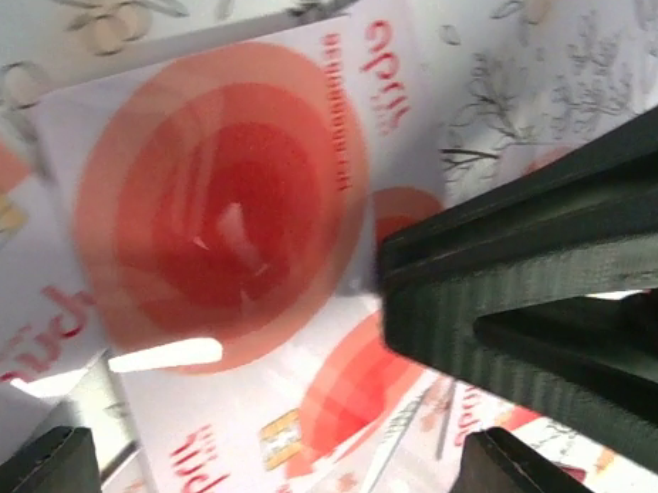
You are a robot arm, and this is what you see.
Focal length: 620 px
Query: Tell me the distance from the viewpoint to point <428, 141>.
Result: around 125 mm
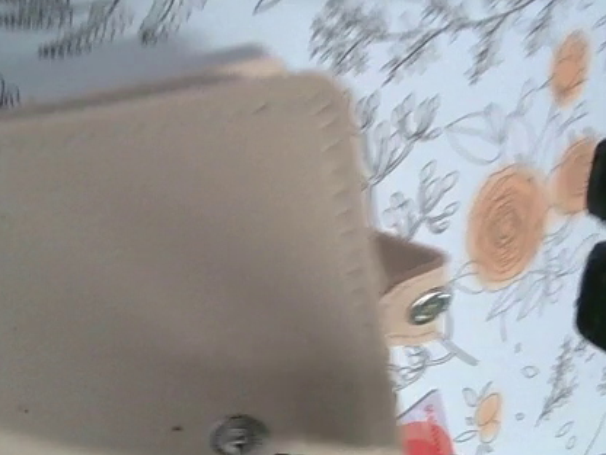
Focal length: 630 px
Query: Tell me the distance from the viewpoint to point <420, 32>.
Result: around 162 mm
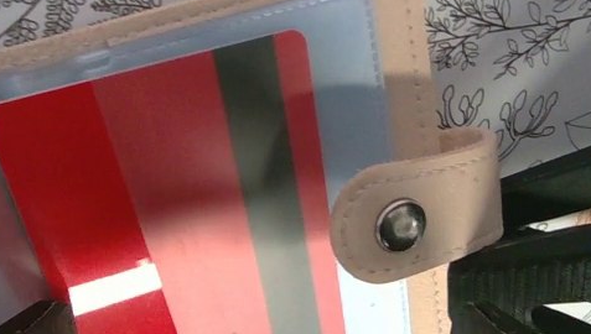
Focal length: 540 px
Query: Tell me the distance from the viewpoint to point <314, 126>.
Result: around 100 mm
